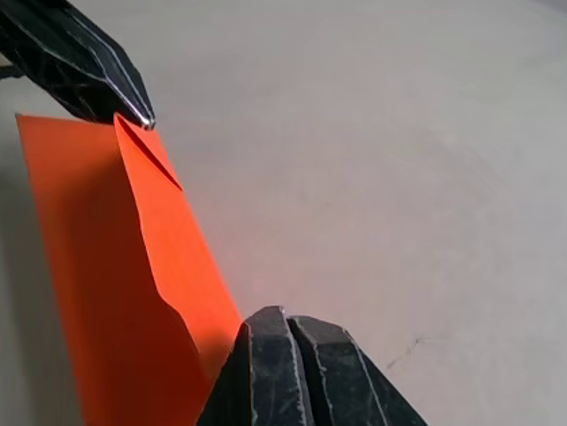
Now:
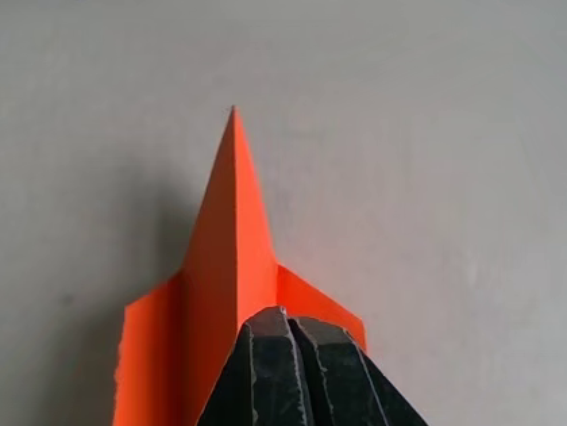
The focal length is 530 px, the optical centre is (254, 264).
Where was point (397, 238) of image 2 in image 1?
[381, 174]
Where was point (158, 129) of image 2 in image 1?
hidden
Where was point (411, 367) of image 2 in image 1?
[436, 261]
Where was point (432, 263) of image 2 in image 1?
[420, 184]
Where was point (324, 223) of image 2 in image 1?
[310, 176]
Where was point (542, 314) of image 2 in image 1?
[536, 199]
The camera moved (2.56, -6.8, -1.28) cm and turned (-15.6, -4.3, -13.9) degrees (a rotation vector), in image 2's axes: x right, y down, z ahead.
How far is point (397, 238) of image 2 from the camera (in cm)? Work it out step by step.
Same point in image 1: (381, 174)
Lens distortion: small
Without the rotation = (381, 174) rotated by (15.6, 4.3, 13.9) degrees = (475, 55)
Parallax in y = 55 - 238 = -183 px
Pixels from centre = 55 - 264 = -209 px
Depth = (focal length * move down - pixels from centre * move ahead) / parallax = (530 * (-6.8) - (-209) * (-1.28)) / (-183) = (-3604 - 267.52) / (-183) = -3871.52 / (-183) = 21.2 cm
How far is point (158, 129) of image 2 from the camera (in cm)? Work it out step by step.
Same point in image 1: hidden, so can't triangulate
Estimated depth ~ 23.7 cm
